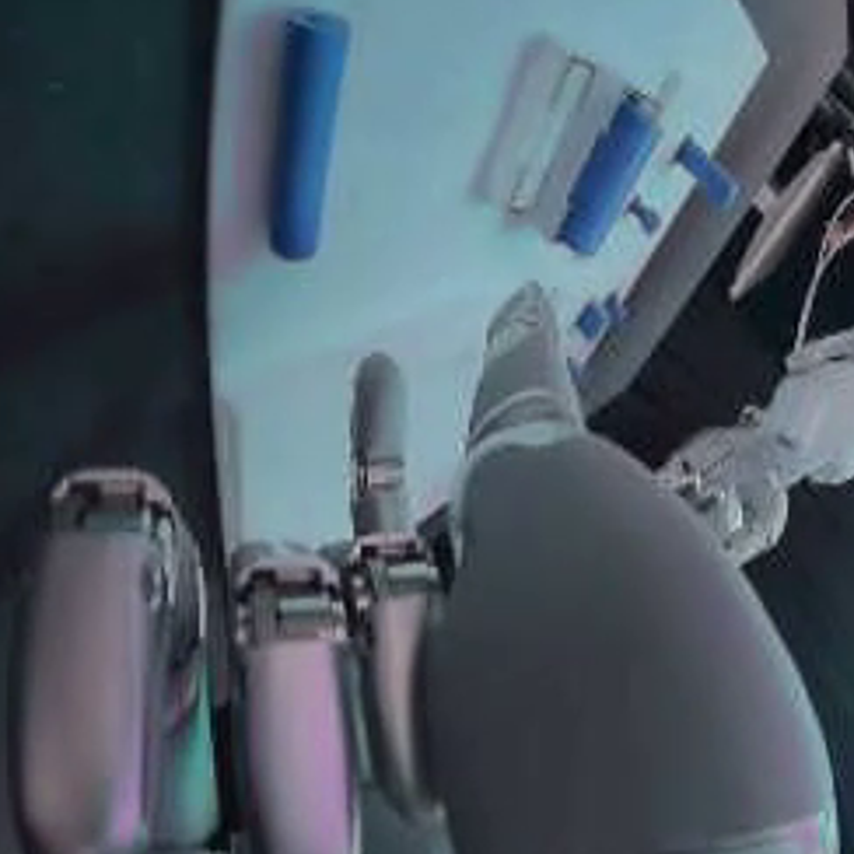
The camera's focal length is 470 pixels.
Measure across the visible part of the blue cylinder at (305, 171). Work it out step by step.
True span ~ 4.9 cm
Edge pixels: (298, 261), (318, 13)
Apparent span = sqrt((318 - 298)**2 + (261 - 13)**2) = 249 px
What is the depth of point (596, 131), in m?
0.17
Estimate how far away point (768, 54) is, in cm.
26.0
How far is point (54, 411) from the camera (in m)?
0.10
